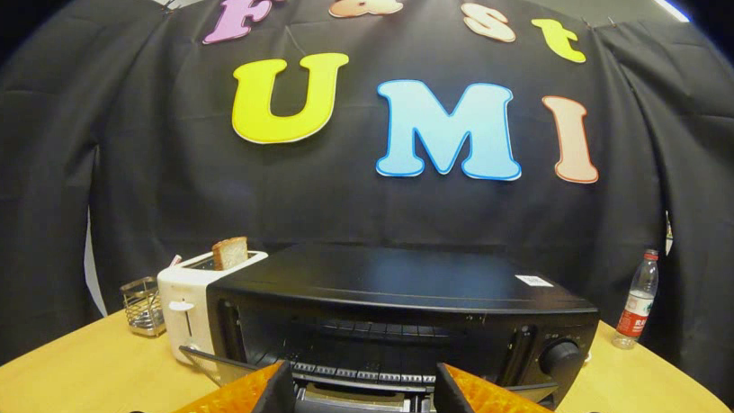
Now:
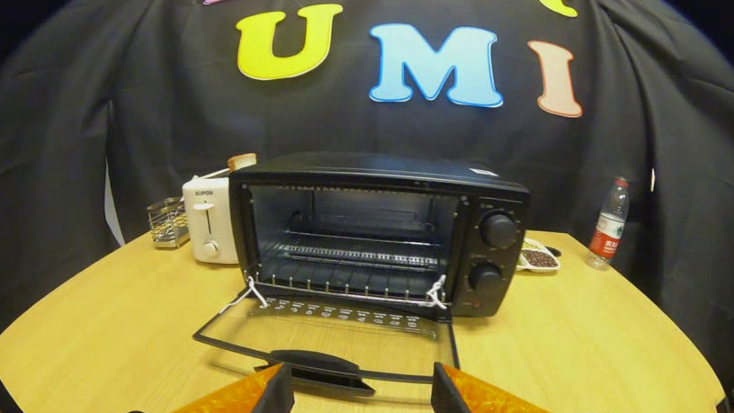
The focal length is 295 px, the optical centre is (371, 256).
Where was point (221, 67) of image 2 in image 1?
[215, 123]
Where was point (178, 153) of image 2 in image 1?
[163, 222]
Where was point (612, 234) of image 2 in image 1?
[641, 312]
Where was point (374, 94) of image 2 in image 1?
[382, 166]
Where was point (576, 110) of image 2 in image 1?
[592, 174]
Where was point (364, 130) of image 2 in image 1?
[370, 211]
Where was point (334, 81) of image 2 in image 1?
[337, 148]
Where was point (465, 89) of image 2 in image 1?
[481, 160]
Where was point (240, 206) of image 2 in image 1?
[222, 324]
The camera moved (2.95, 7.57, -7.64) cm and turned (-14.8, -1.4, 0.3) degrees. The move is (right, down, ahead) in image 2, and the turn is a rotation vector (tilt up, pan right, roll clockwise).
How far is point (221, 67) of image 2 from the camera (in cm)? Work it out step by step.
In image 1: (215, 123)
Lens distortion: too large to triangulate
Depth ≈ 59.2 cm
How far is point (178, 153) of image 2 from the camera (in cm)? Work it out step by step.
In image 1: (163, 222)
Lens distortion: too large to triangulate
Depth ≈ 69.2 cm
